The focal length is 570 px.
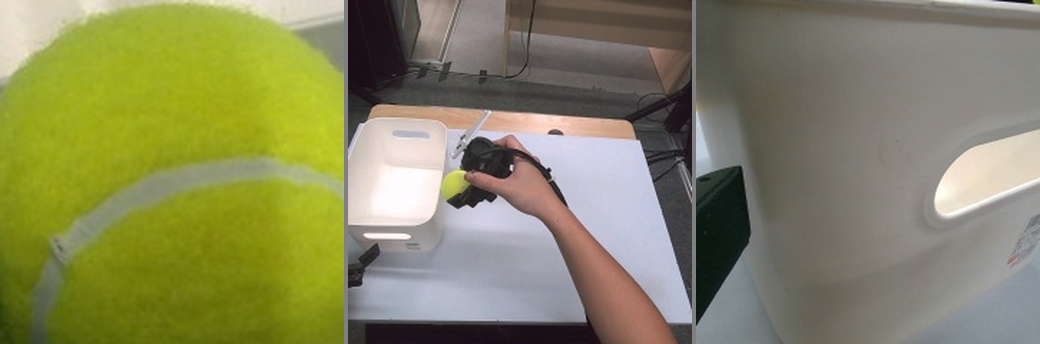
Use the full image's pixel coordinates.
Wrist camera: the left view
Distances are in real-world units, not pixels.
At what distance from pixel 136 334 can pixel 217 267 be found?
13 mm

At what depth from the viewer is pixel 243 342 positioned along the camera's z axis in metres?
0.071

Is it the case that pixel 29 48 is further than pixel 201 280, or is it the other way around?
pixel 29 48

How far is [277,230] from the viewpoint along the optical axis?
0.236 feet

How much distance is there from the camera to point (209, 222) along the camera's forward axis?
0.070 metres

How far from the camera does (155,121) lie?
72 millimetres

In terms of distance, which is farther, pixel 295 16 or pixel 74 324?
pixel 295 16

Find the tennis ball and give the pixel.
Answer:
(178, 220)

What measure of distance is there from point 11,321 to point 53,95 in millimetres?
32

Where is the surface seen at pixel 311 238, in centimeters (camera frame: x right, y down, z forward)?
(1.8, 0.9, 7.4)

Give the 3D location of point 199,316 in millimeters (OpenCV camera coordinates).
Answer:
(3, 18, 70)

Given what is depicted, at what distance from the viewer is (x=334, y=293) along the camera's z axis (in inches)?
2.95

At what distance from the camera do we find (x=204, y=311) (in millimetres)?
70

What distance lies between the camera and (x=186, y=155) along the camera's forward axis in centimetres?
7.1

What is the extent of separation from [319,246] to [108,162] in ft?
0.095

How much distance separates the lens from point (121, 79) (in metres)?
0.076

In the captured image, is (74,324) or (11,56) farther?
(11,56)
